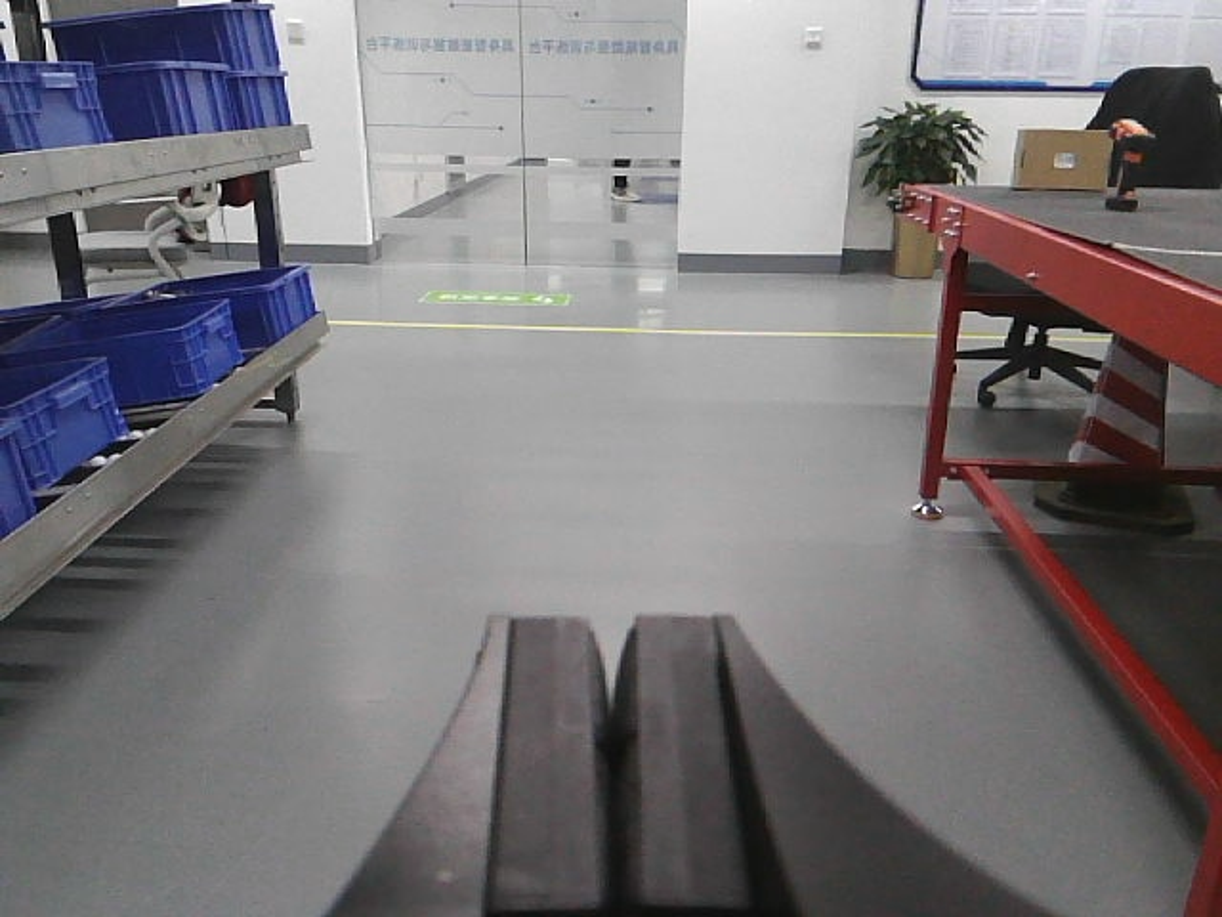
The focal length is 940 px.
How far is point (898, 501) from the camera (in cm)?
249.1
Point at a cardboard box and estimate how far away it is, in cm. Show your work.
Position in the image: (1058, 161)
Edge pixels: (1014, 160), (1108, 160)
Span in pixels = 1108 - 1014 = 94 px
Actual span ~ 24.9 cm
Depth = focal length * actual span / span in pixels = 940 * 24.9 / 94 = 249.0 cm
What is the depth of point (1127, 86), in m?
3.24
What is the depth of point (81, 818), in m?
1.39
